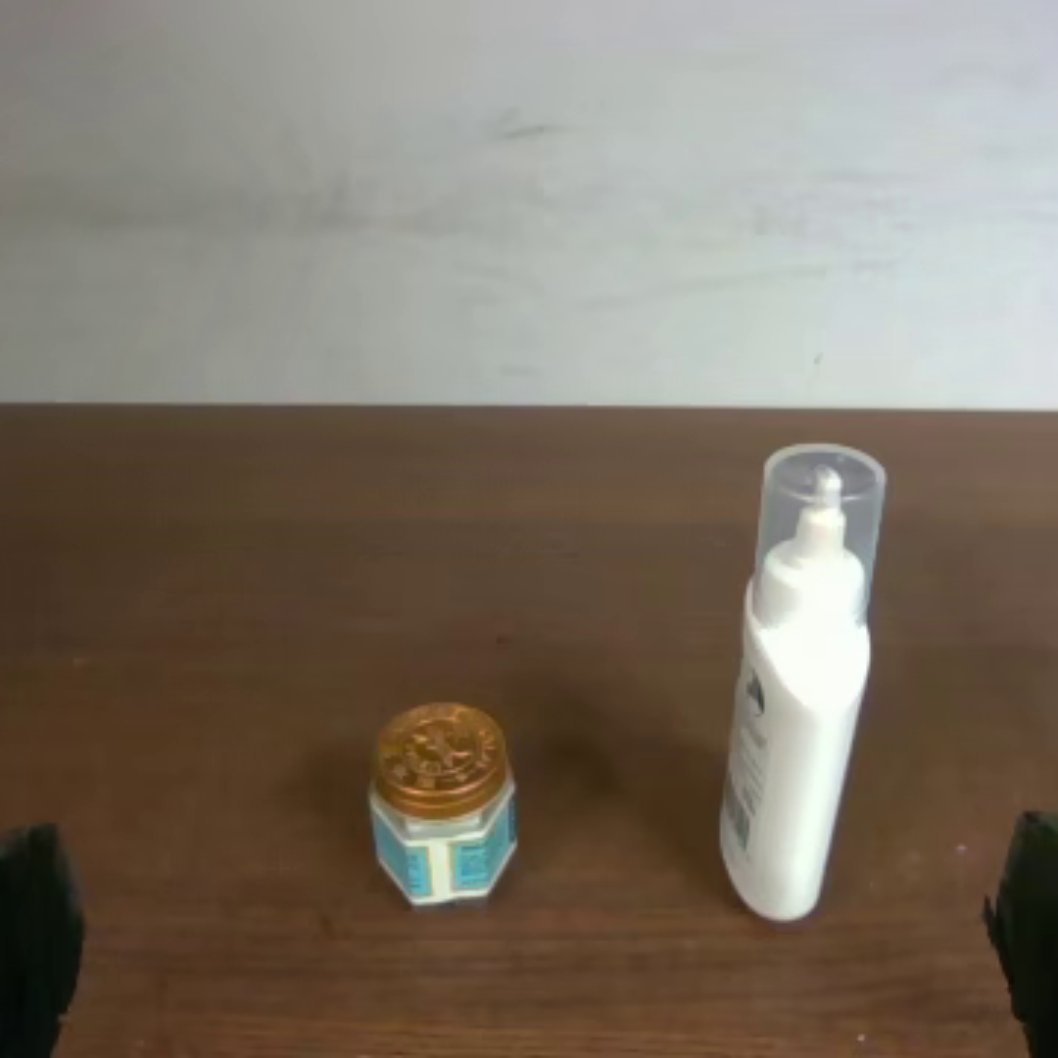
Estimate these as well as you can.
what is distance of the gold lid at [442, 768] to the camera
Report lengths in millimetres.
274 millimetres
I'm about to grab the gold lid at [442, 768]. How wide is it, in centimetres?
3.8 centimetres
